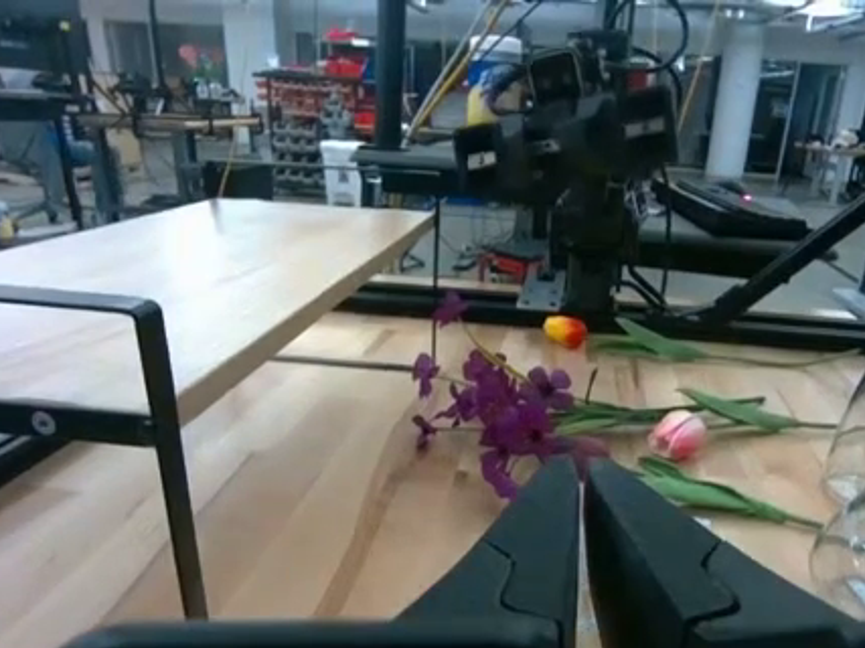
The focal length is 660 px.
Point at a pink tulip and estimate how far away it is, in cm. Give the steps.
Pixel: (675, 438)
Edge pixels: (659, 454), (698, 415)
Span in pixels = √((698 − 659)² + (454 − 415)²) = 55 px
Actual span ≈ 4.2 cm
Depth = focal length × actual span ÷ span in pixels = 660 × 4.2 ÷ 55 = 50.4 cm
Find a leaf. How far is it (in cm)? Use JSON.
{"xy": [663, 345], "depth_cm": 68.3}
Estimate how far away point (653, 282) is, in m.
0.904
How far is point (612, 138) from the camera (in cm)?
52.8
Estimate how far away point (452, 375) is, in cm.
60.7
